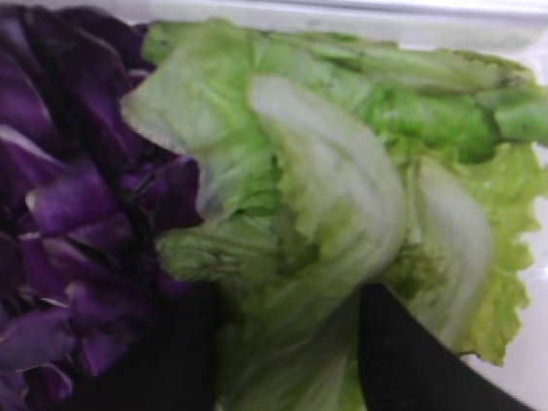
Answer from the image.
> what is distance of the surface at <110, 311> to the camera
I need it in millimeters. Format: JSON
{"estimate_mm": 125}
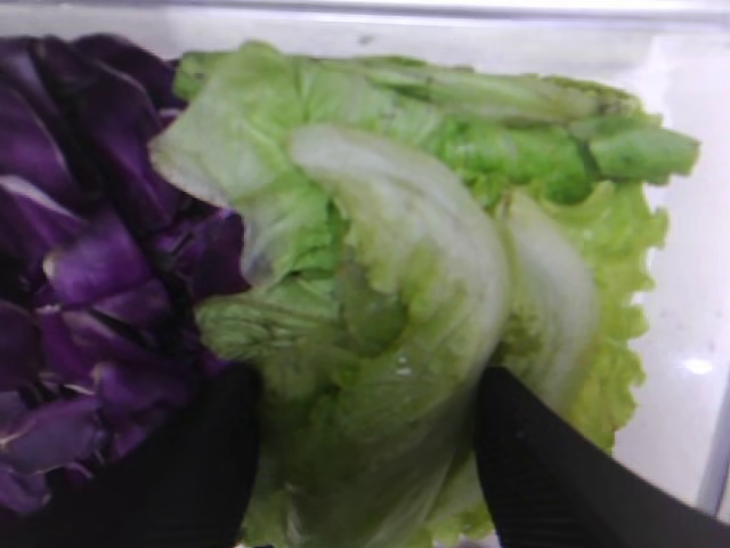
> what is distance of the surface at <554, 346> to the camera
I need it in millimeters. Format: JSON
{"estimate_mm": 102}
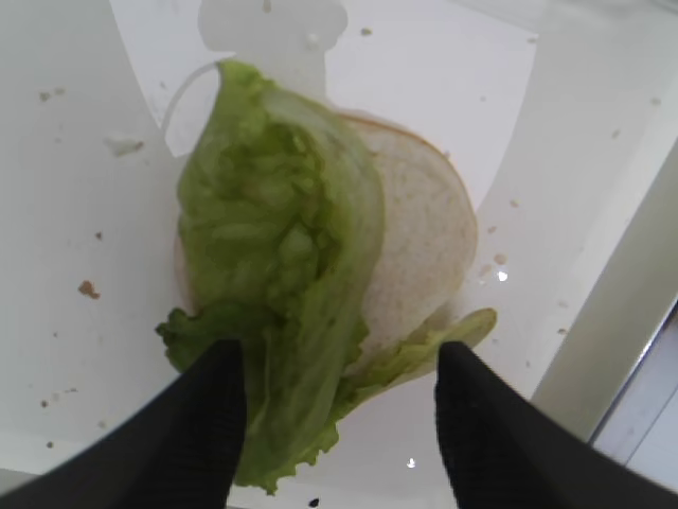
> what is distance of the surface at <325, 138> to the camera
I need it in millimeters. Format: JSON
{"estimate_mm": 125}
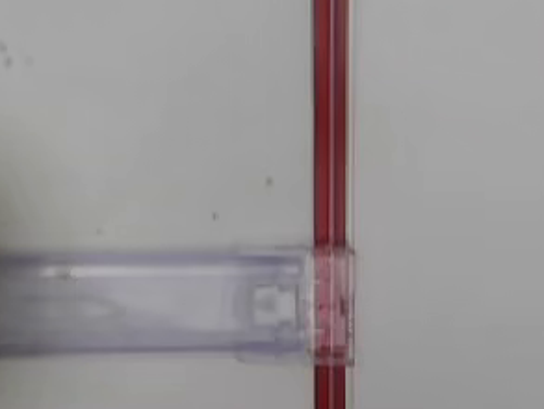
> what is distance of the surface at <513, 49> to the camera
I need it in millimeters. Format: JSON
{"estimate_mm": 264}
